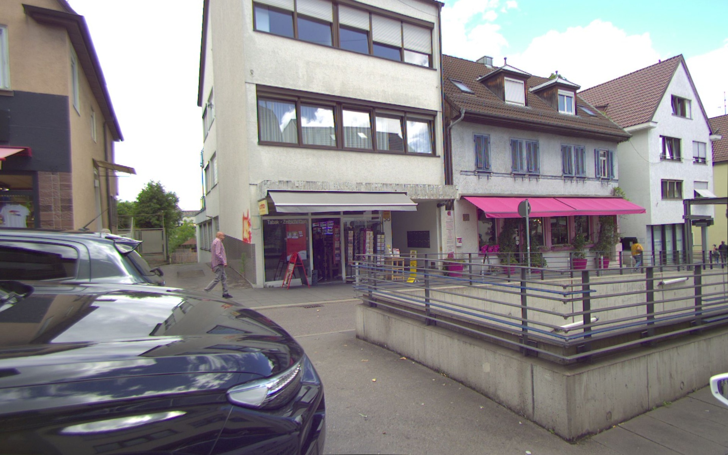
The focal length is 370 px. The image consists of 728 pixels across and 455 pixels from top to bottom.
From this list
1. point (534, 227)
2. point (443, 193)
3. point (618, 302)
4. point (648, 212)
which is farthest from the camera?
point (648, 212)

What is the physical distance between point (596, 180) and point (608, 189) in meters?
1.27

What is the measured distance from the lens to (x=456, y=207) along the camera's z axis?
15833mm

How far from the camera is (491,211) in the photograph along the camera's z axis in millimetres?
14787

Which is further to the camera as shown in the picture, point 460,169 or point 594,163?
point 594,163

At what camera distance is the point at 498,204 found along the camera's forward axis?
15.7 metres

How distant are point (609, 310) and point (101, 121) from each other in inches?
762

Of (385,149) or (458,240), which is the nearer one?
(385,149)

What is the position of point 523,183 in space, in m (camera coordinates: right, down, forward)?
(7.44, -2.15, 17.79)

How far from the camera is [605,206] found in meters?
18.9

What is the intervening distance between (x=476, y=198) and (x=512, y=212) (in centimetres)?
155

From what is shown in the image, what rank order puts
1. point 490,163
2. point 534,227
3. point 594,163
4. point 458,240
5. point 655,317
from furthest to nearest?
1. point 594,163
2. point 534,227
3. point 490,163
4. point 458,240
5. point 655,317

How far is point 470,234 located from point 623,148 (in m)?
15.3

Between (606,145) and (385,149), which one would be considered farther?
(606,145)

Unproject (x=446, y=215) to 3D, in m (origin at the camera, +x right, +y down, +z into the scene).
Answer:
(3.35, -0.61, 15.59)

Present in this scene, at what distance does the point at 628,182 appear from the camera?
23761mm

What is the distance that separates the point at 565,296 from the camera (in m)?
7.60

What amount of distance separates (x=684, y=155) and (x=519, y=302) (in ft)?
89.1

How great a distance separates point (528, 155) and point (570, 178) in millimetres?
3364

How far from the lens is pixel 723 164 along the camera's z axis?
34920 mm

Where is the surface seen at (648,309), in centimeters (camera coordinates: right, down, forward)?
(698, 189, 923)

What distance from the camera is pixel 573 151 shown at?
780 inches

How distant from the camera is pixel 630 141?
23.5 meters
